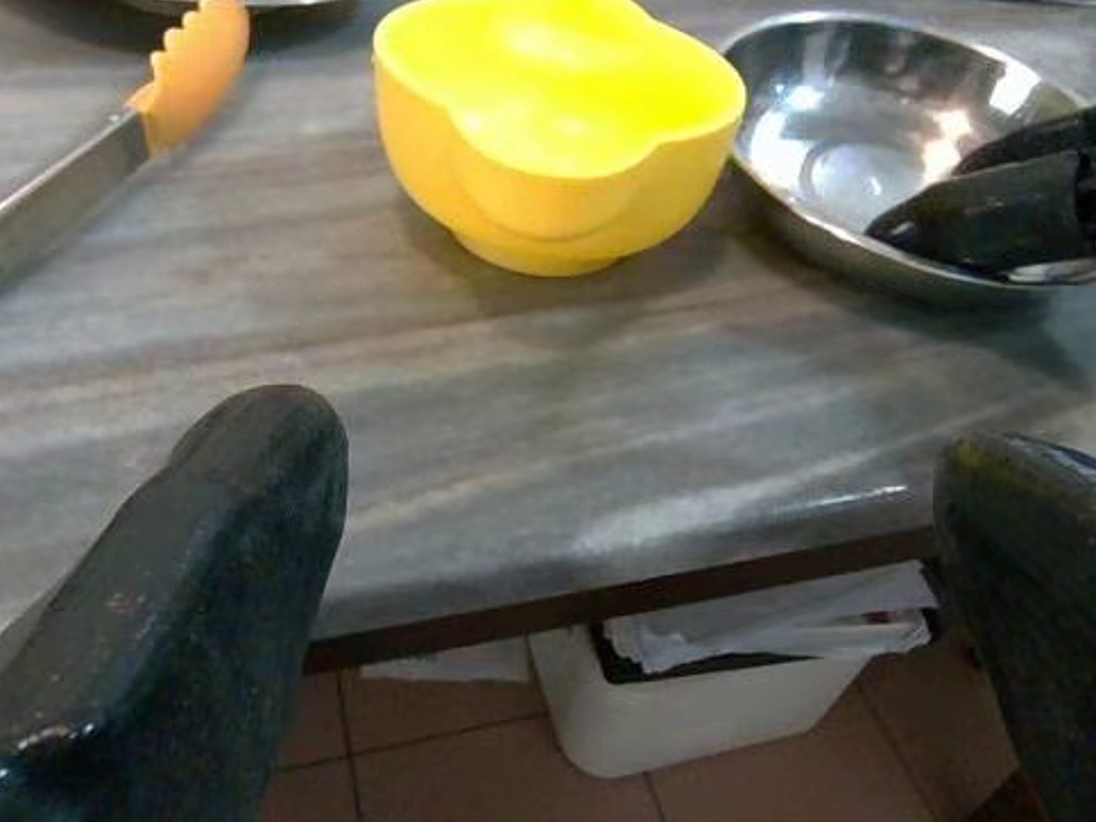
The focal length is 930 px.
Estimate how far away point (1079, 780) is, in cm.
7.3
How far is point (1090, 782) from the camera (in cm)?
7.2
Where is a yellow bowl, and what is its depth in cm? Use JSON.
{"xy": [546, 114], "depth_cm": 30.0}
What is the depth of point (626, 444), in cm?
22.8
